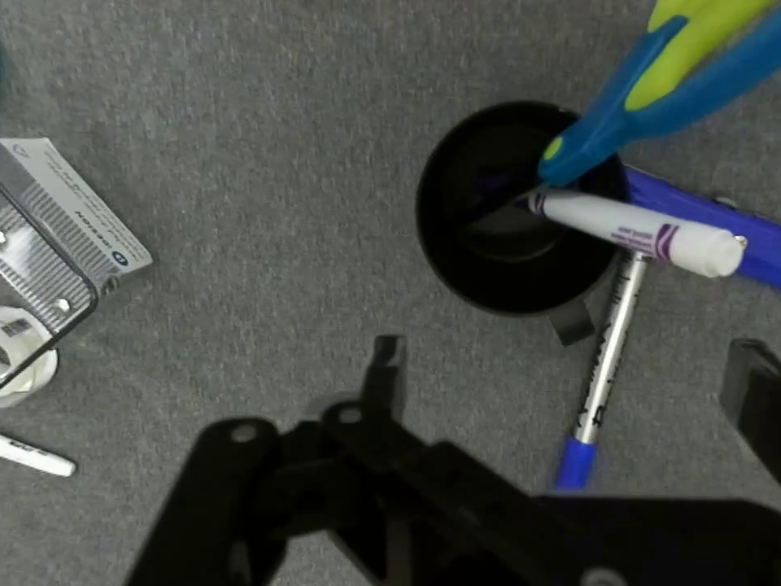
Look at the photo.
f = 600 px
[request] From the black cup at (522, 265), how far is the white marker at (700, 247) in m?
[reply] 0.127
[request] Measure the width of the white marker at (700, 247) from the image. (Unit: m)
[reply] 0.014
